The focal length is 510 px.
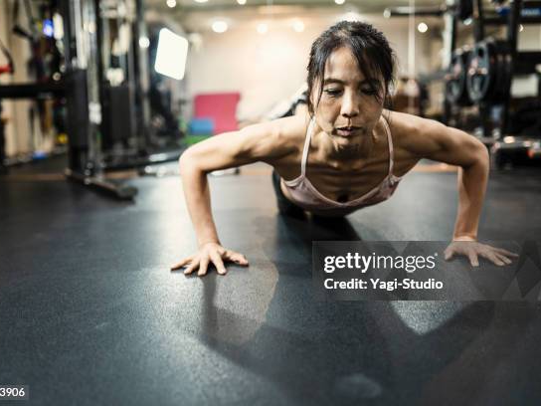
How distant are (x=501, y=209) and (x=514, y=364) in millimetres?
1468

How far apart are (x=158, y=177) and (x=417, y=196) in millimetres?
1777

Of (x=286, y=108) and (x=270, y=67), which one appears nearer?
(x=286, y=108)

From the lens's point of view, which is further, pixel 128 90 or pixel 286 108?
pixel 128 90

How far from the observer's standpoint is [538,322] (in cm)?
94

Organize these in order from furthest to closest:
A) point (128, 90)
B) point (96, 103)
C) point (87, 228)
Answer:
point (128, 90), point (96, 103), point (87, 228)

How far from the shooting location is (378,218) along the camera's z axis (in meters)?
1.95

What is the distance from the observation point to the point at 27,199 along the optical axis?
2.57 meters

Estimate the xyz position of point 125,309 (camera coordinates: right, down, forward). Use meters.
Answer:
(-0.30, 0.22, 1.03)

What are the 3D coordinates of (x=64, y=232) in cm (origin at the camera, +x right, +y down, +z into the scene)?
(-73, 10, 180)

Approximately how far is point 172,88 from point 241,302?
27.7 feet

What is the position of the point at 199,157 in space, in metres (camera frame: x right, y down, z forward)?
(-0.18, -0.12, 1.30)

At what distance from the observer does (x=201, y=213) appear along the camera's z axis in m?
1.35

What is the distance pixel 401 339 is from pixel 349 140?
1.40ft

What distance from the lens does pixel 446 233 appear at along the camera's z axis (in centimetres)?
167

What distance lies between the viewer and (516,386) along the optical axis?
2.35 ft

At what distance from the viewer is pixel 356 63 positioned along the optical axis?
1022mm

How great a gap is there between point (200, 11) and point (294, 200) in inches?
304

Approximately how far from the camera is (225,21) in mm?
9302

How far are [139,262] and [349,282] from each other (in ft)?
2.03

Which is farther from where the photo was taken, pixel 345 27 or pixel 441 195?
pixel 441 195

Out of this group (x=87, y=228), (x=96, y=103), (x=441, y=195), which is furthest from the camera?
(x=96, y=103)

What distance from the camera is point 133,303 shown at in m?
1.08
